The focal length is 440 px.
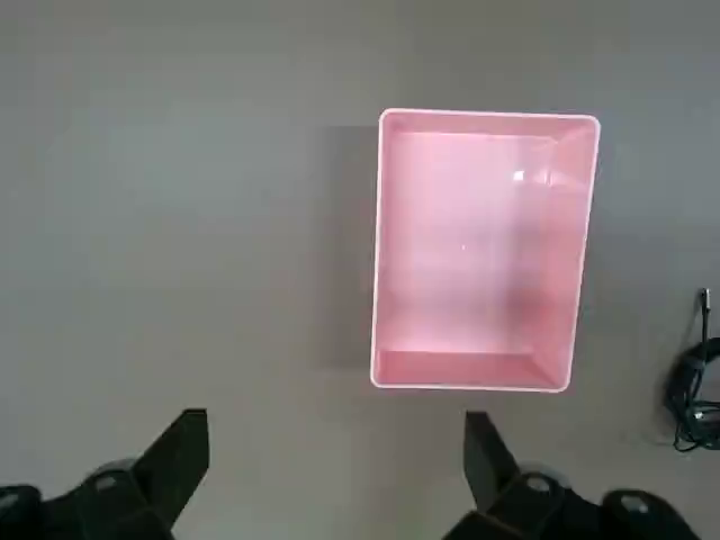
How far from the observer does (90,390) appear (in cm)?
63.3

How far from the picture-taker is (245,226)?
1.928 ft

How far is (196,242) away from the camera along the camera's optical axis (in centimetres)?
59.2

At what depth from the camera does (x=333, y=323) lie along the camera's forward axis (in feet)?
2.004

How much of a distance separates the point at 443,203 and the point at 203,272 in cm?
34.1

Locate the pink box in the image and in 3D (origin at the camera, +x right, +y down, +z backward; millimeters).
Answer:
[483,248], at (164, -38, -592)

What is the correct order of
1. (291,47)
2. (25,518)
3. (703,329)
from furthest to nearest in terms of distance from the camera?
(703,329) > (291,47) > (25,518)

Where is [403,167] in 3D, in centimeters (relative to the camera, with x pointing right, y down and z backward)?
(5.4, -14.3, -57.4)

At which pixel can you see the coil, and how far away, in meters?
(693, 388), 0.616 meters

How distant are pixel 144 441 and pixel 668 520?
0.708 m

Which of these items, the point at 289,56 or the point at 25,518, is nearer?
the point at 25,518

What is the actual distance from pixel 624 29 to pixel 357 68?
0.337m

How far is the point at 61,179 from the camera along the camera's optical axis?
22.80 inches

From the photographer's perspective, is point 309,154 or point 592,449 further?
point 592,449

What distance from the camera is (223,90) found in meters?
0.557

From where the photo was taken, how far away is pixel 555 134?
0.539 m

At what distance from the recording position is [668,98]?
553 millimetres

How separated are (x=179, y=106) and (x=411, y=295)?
394mm

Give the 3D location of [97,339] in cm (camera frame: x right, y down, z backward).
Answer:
(-37.8, 9.0, -61.9)
